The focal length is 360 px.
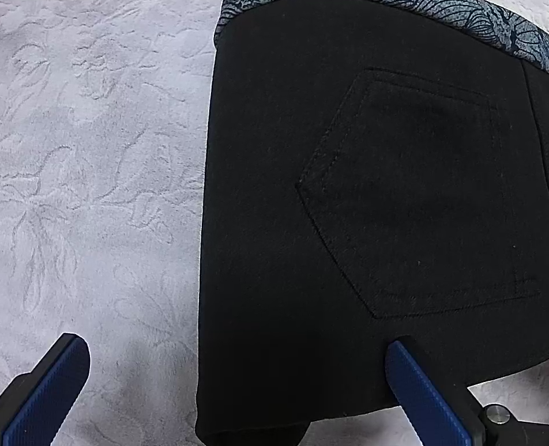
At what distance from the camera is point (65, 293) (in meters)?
0.155

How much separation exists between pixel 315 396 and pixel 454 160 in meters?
0.103

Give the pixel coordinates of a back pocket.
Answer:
(417, 187)

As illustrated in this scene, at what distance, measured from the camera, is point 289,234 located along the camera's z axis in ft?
0.378

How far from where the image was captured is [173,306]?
0.513ft

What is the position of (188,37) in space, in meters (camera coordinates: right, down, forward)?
(-0.044, -0.101, 0.170)

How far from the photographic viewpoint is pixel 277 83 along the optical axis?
12.5 cm

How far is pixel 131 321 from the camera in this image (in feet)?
0.506

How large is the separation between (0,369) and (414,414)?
205 mm

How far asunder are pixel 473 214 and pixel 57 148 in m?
0.202

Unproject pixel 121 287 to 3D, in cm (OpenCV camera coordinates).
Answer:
(-7.2, 3.1, 15.6)

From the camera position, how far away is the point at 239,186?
0.389 ft

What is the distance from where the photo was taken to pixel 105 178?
162 millimetres

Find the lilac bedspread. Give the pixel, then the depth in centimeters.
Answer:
[2,187], 15.9 centimeters

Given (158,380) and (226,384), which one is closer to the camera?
(226,384)

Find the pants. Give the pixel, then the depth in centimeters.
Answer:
(394,210), 12.2 centimeters

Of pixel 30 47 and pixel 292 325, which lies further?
pixel 30 47

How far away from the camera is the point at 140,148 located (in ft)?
0.536

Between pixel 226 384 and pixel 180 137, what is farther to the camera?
pixel 180 137
